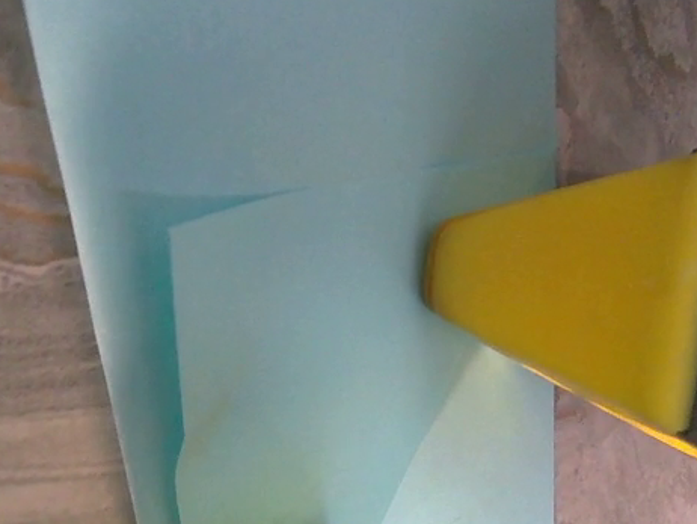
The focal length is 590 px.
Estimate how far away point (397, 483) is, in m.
0.10
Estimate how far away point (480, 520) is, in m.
0.12
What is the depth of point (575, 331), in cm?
7.8
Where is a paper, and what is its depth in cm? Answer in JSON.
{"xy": [322, 370], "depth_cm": 8.7}
